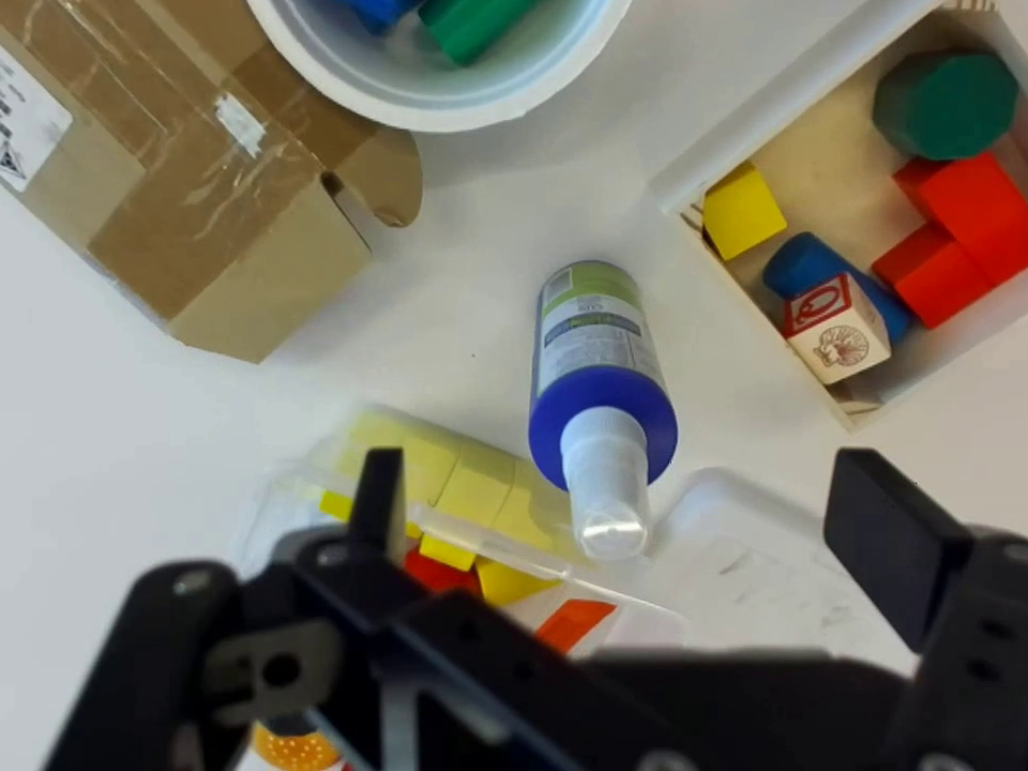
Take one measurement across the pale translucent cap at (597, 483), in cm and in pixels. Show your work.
Real size ≈ 2.4 cm
Opposite edges: (568, 485), (647, 481)
Size in the image = √((647 - 568)² + (485 - 481)²) = 79 px
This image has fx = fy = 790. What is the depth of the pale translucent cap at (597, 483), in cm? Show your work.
Depth = focal length · real size / size in the image = 790 · 2.4 / 79 = 24.0 cm
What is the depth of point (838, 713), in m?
0.087
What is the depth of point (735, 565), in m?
0.450
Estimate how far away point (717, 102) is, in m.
0.350
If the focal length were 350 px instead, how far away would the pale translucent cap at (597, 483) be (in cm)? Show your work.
Depth = focal length · real size / size in the image = 350 · 2.4 / 79 = 10.6 cm
